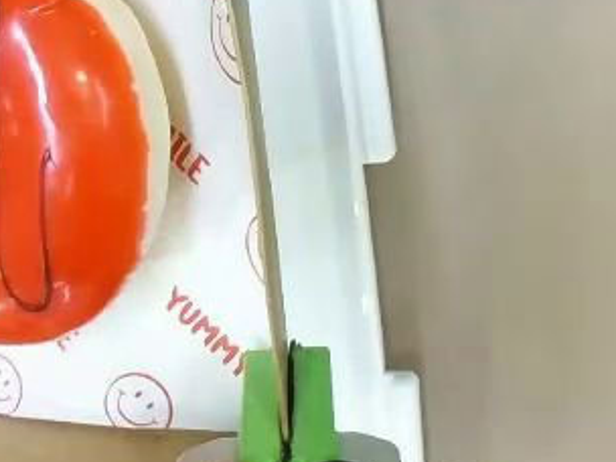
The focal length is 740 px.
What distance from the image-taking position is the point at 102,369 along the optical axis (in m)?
0.163

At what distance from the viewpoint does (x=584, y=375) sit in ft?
1.100

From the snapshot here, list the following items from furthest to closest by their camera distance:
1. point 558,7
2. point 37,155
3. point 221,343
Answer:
1. point 558,7
2. point 221,343
3. point 37,155

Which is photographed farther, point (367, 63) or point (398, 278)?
point (398, 278)

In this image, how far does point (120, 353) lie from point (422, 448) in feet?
0.723

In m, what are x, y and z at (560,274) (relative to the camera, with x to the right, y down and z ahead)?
(0.116, 0.021, 0.326)

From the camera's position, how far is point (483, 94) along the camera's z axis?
31.2 cm

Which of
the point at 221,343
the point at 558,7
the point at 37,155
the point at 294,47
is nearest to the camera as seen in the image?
the point at 37,155

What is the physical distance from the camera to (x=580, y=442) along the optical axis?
13.58 inches

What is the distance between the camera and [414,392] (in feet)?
1.080

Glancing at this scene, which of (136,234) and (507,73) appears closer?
(136,234)

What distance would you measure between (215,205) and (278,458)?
5.5 cm

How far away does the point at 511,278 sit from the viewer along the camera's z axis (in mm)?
331

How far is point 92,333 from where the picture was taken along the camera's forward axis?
16.2 cm

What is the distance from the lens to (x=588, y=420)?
1.119ft

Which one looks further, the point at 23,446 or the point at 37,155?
the point at 23,446

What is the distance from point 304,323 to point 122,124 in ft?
0.793

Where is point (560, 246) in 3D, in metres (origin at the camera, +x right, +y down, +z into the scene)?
(0.115, 0.008, 0.322)

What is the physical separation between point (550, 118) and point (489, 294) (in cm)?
8.5

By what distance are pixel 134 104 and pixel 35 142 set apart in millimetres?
19

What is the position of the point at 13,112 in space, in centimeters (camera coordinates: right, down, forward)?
(-5.0, -2.0, 11.7)

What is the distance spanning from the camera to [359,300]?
0.343 metres

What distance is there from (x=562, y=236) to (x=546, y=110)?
5.7 cm
